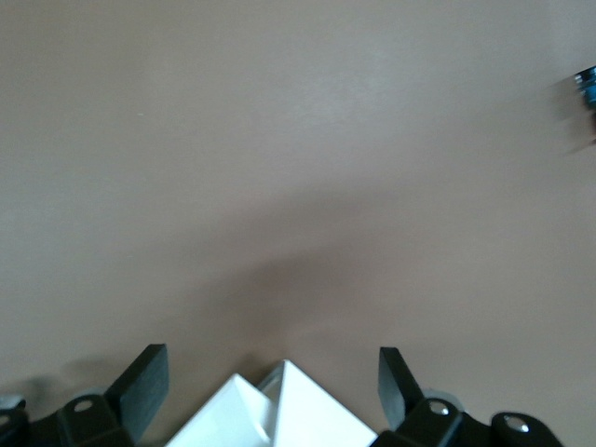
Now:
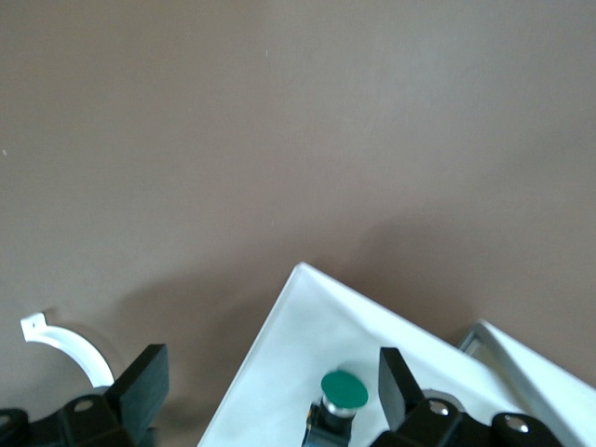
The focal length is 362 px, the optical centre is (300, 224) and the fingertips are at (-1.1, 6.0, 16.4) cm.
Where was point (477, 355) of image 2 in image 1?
[273, 387]
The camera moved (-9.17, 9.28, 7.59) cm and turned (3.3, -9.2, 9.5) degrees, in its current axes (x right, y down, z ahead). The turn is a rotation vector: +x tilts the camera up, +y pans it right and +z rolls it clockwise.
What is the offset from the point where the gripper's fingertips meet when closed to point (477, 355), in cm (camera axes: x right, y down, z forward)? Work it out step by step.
Same point in image 1: (273, 387)
Lens distortion: small
With the camera's turn undone = (273, 387) rotated by (-3.3, 9.2, -9.5) degrees = (361, 411)
Parallax in x = 361 - 477 = -116 px
Pixels from centre = 361 - 300 = 61 px
Depth = (focal length * move right - pixels from centre * move ahead) / parallax = (362 * (-9.17) - 61 * 7.59) / (-116) = (-3319.54 - 462.99) / (-116) = -3782.53 / (-116) = 32.6 cm
Right of the camera ≈ 16.1 cm
Down from the camera ≈ 11.9 cm
Offset = (right, down, depth) - fingertips = (16.1, 11.9, 32.6) - (-1.1, 6.0, 16.4) = (17.2, 5.9, 16.2) cm
Between the fingers? no
